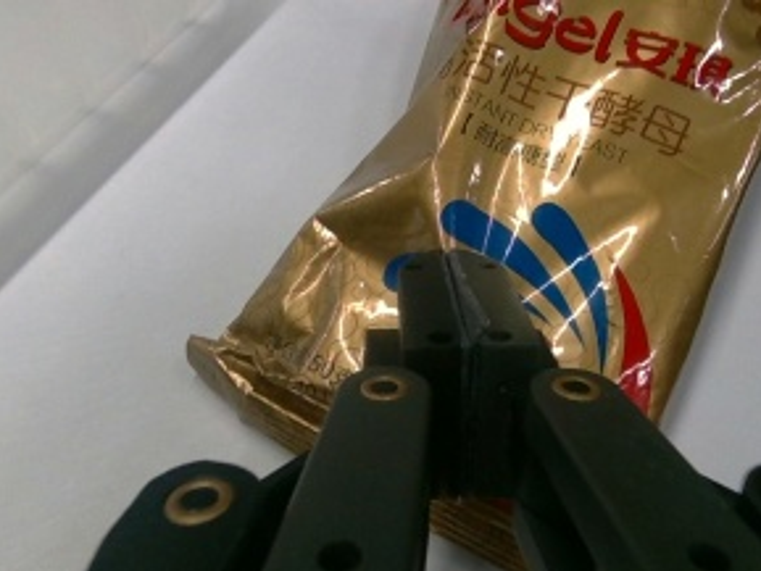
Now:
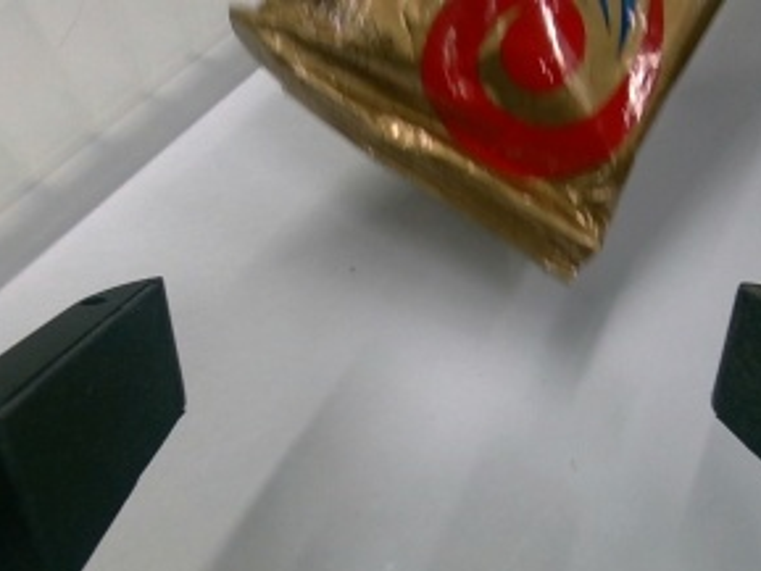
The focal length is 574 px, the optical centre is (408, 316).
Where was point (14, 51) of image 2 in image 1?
out of view
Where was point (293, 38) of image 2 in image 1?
moved
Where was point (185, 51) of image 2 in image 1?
[76, 106]
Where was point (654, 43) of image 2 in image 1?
moved
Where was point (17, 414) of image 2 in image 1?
on the gripper
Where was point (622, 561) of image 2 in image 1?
out of view
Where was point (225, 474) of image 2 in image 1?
out of view
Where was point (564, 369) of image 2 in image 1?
hidden
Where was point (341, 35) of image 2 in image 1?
moved
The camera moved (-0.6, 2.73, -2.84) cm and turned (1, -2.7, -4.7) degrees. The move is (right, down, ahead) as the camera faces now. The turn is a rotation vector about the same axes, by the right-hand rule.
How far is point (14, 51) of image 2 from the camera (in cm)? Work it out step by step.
Same point in image 1: out of view, so can't triangulate
Depth by eye ≈ 14.8 cm
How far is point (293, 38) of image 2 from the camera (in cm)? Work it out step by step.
Same point in image 1: it moved, so can't triangulate
Depth by eye ≈ 12.1 cm
